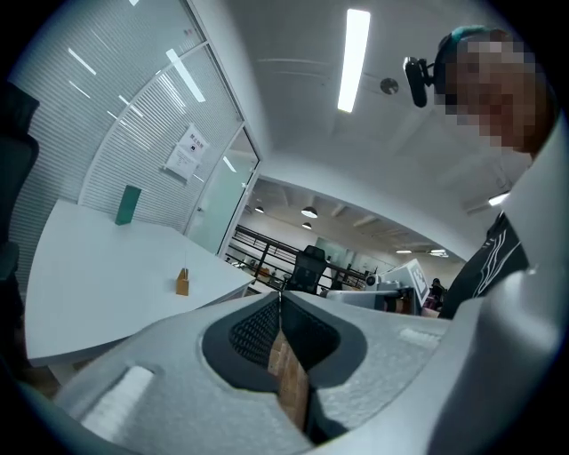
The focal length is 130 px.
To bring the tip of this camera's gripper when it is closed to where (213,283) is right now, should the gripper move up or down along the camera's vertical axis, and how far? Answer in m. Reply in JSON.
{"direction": "down", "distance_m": 0.231}

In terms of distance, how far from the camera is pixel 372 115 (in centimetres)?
174.0

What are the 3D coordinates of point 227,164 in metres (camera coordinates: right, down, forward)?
(-0.793, -0.876, 1.767)

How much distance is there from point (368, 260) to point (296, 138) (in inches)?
188.62

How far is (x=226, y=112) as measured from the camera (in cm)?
125.0

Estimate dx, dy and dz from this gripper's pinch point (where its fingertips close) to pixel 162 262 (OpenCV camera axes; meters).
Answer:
(-0.583, 0.127, 0.396)

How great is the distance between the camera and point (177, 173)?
1053 millimetres

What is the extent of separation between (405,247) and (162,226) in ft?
23.065

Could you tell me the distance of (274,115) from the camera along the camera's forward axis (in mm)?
2152

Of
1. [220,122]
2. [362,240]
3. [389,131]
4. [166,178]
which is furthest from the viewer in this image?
[362,240]

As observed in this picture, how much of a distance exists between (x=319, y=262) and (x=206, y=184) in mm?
1945

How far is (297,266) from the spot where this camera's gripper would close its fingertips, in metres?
2.042

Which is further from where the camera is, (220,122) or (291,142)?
(291,142)

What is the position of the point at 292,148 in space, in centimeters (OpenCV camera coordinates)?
(21.7, -165.9, 266.9)

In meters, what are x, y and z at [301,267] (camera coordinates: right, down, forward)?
(0.311, 0.659, 2.044)

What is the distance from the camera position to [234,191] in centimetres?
221.6

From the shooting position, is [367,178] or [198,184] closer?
[198,184]

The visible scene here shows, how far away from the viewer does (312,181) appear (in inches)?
97.03

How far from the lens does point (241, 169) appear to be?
7.050 ft

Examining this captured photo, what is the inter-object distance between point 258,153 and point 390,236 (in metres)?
5.531

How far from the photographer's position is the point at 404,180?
2184 mm

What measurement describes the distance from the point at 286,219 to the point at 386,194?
3448mm

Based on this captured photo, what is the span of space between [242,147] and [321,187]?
61.02 inches

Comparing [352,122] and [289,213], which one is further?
[289,213]

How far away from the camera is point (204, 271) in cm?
65.2

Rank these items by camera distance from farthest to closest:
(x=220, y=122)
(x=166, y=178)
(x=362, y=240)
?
(x=362, y=240) > (x=220, y=122) > (x=166, y=178)

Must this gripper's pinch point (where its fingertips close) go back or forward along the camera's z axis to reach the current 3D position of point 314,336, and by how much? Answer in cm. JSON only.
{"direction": "back", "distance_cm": 4.2}
